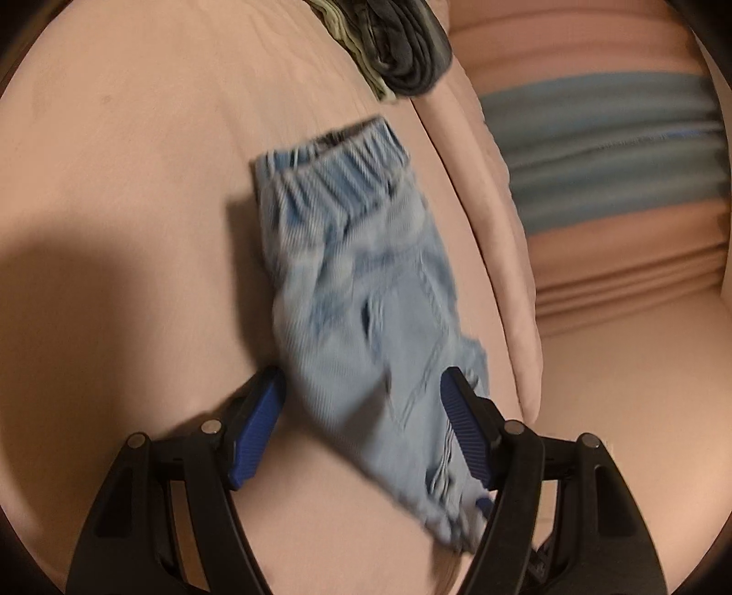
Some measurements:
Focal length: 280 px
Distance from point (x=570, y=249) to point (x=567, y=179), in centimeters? They're about 36.5 centimeters apart.
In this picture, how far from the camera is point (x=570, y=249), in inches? 44.5 inches from the camera.
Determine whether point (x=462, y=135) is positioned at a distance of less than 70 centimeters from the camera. yes
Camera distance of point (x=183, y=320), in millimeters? 82 millimeters from the camera.
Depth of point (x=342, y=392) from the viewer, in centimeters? Looks like 11.5 centimeters.
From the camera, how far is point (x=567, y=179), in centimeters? Maybe 93.7 centimeters.
